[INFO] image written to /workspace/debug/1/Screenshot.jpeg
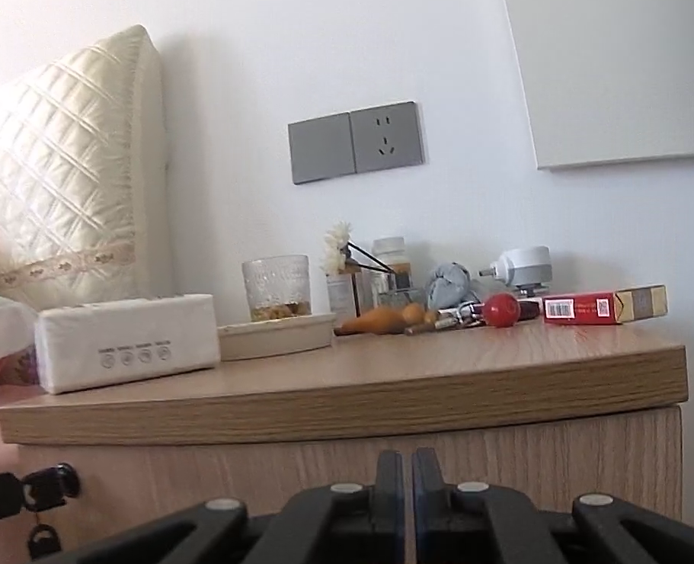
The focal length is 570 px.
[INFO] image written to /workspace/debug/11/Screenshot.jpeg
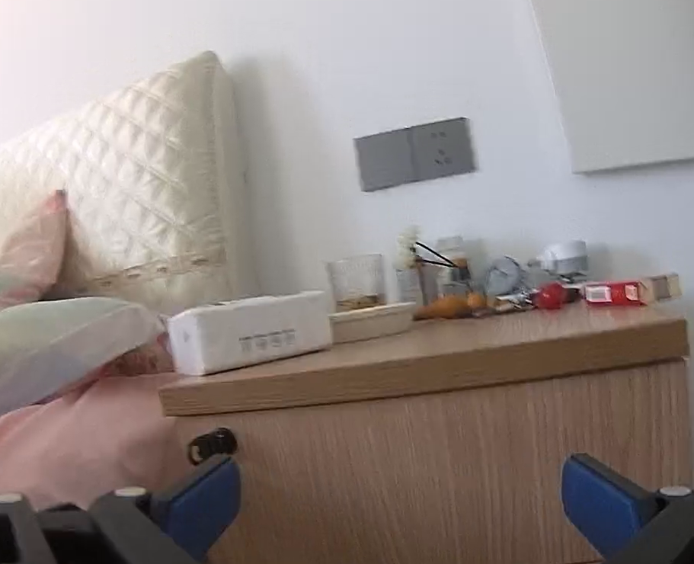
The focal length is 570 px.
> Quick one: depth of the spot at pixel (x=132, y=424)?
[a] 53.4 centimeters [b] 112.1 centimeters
[a]
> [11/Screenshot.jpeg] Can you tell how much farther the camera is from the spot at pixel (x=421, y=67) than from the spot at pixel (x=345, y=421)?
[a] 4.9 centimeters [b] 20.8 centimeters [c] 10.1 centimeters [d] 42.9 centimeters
[d]
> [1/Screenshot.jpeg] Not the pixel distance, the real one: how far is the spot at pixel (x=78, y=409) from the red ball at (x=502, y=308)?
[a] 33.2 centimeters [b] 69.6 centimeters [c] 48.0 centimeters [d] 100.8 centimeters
[a]
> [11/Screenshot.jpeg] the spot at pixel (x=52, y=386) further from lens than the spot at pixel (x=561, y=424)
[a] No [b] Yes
[b]
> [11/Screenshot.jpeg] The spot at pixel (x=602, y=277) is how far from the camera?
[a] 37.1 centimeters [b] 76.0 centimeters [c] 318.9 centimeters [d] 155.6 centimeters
[b]
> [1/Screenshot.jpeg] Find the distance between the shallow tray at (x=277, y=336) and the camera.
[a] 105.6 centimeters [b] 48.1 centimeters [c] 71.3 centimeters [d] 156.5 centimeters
[b]
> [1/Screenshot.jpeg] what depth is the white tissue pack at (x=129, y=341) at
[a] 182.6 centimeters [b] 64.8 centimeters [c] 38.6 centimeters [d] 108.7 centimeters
[c]
